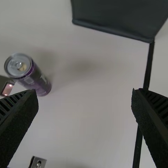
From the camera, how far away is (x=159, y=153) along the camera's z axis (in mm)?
67

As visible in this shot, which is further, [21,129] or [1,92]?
[1,92]

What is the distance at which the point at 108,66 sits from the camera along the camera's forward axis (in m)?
0.439

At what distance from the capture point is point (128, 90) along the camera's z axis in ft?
1.355

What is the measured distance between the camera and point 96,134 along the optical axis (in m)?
0.374

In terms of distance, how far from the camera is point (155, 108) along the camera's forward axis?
8.4 centimetres

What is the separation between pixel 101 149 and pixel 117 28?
0.382 meters

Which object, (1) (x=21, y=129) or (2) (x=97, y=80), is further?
(2) (x=97, y=80)

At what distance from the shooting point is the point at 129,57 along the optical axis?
17.66 inches

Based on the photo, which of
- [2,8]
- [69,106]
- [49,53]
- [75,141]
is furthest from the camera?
[2,8]

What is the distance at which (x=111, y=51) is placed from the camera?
0.458m

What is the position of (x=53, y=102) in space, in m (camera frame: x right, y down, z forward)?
(-0.089, 0.052, 0.406)

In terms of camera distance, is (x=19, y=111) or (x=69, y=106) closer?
(x=19, y=111)

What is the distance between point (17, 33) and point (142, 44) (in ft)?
1.417

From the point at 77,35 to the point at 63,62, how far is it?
113 millimetres

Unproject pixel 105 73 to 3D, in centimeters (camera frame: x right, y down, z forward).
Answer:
(6.9, -3.4, 43.2)

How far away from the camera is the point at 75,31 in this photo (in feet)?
1.592

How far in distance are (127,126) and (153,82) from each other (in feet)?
0.530

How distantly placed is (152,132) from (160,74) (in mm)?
415

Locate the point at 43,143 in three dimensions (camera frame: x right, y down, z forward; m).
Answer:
(-0.105, 0.157, 0.371)

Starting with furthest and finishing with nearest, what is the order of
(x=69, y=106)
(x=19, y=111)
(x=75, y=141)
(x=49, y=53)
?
(x=49, y=53) > (x=69, y=106) > (x=75, y=141) > (x=19, y=111)

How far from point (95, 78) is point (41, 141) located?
0.761 feet

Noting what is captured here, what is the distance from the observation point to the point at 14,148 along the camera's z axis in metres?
0.083
